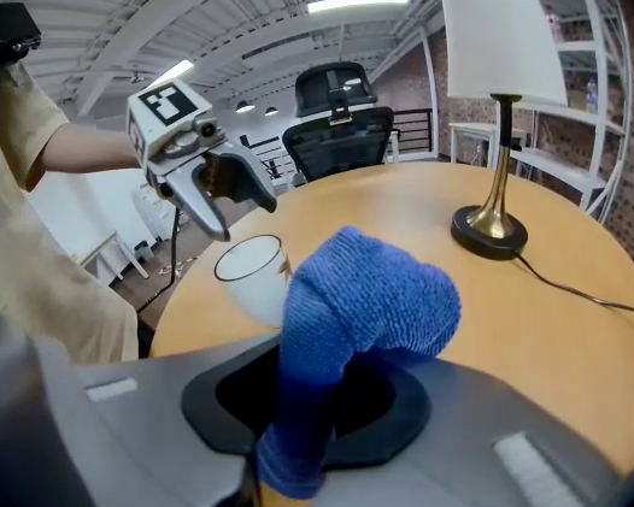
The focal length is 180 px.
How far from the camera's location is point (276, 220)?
1.549 feet

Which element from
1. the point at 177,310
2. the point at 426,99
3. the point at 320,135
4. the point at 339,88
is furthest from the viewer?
the point at 426,99

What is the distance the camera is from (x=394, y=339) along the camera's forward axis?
2.76 inches

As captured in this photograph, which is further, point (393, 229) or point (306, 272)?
point (393, 229)

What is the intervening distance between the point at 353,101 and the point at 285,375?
32.85 inches

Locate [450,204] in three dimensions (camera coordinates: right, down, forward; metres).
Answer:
(0.290, -0.104, 0.340)

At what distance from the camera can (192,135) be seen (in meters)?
0.148

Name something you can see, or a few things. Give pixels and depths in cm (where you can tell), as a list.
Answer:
- blue cloth [363, 301]: 6.9 cm
- mug [251, 271]

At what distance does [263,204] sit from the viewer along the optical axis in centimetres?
21.7

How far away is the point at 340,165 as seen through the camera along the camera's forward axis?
897 millimetres

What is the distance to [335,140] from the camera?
747 millimetres

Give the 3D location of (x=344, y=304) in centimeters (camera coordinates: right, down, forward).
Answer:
(1.1, 2.0, 6.9)

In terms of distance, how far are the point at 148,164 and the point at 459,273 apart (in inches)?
15.24

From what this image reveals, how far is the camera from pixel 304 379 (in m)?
0.074

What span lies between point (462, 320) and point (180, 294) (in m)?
0.461

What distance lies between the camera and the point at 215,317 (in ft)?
0.810

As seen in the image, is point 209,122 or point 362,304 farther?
point 209,122

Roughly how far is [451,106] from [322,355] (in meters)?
3.829
